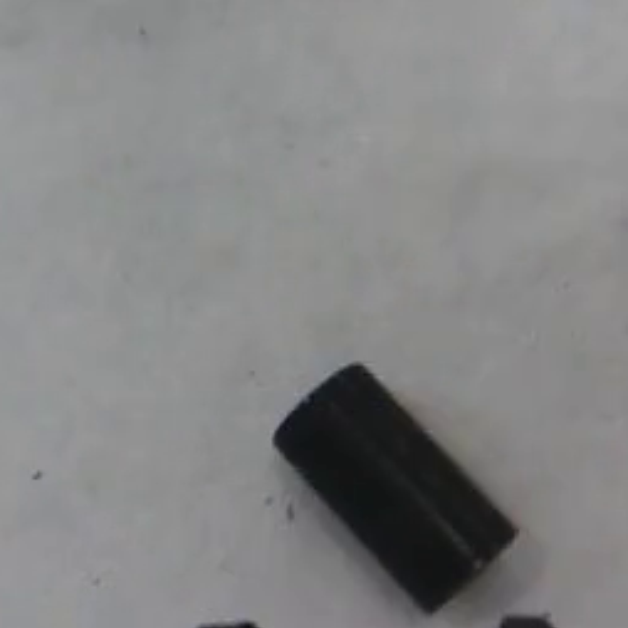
1. I'm about to grab the loose black sleeve at pixel 396,488. How wide is it?
Around 0.018 m
2. How big is the loose black sleeve at pixel 396,488 along its longest side?
Around 0.033 m
